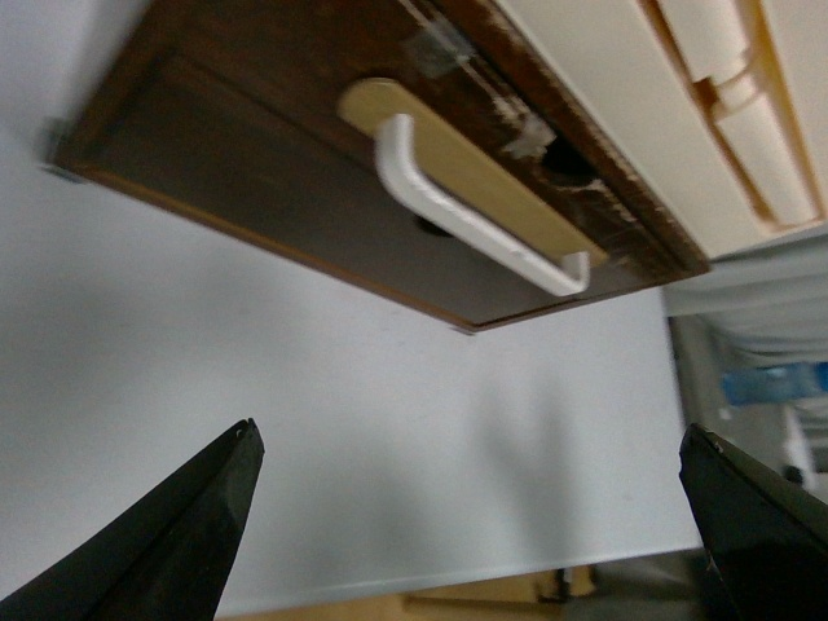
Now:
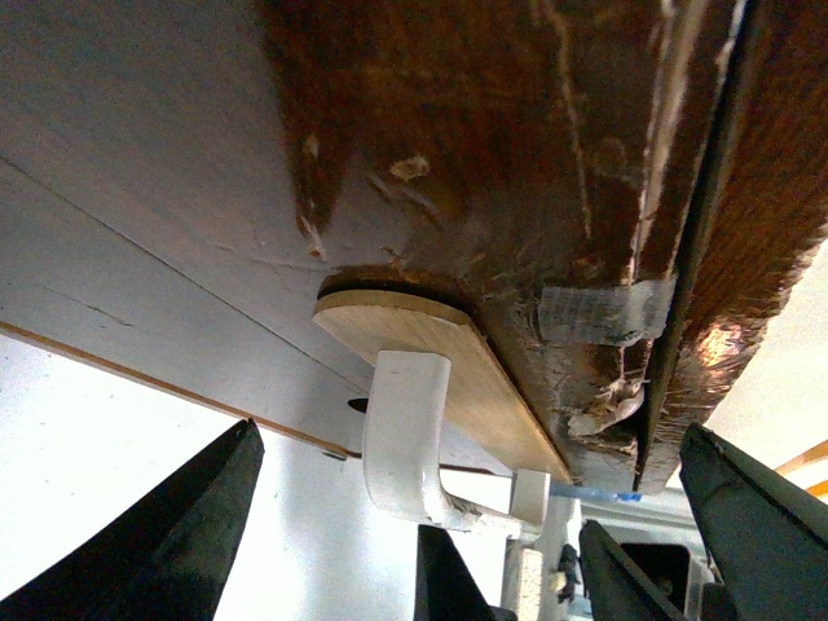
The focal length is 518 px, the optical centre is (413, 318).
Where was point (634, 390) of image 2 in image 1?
[517, 108]
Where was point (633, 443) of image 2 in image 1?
[594, 180]
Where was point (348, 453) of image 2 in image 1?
[475, 326]
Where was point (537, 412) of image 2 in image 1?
[499, 160]
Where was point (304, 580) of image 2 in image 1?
[463, 422]
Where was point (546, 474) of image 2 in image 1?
[580, 252]
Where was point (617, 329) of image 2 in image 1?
[449, 56]
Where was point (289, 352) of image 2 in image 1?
[363, 174]
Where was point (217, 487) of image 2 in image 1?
on the gripper
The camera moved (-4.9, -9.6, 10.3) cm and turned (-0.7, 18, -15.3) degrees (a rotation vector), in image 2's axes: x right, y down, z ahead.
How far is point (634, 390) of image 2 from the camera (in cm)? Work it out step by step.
In image 1: (517, 108)
Lens distortion: small
Corrected for the turn = (517, 108) rotated by (0.7, -18, 15.3) degrees = (406, 120)
Shift in y = 120 - 390 = -270 px
Pixels from centre = 120 - 318 = -198 px
Depth = (focal length · move down - pixels from centre · move ahead) / shift = (518 · (-9.6) - (-198) · 10.3) / (-270) = (-4972.8 - (-2039.4)) / (-270) = -2933.4 / (-270) = 10.9 cm
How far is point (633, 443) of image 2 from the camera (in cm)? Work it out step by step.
In image 1: (594, 180)
Lens distortion: small
Corrected for the turn = (594, 180) rotated by (0.7, -18, 15.3) degrees = (455, 211)
Shift in y = 211 - 443 = -232 px
Pixels from centre = 211 - 318 = -107 px
Depth = (focal length · move down - pixels from centre · move ahead) / shift = (518 · (-9.6) - (-107) · 10.3) / (-232) = (-4972.8 - (-1102.1)) / (-232) = -3870.7 / (-232) = 16.7 cm
